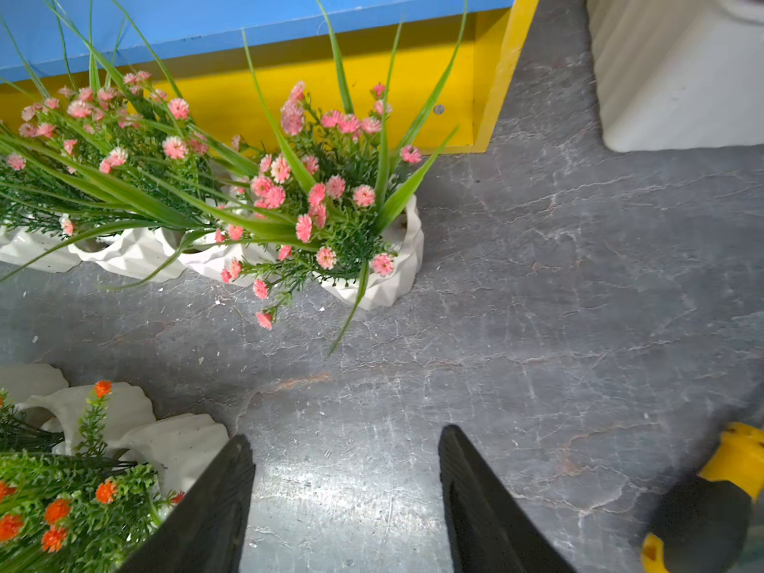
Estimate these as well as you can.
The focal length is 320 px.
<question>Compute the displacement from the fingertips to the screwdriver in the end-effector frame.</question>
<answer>21.0 centimetres right / 12.2 centimetres down / 4.6 centimetres forward</answer>
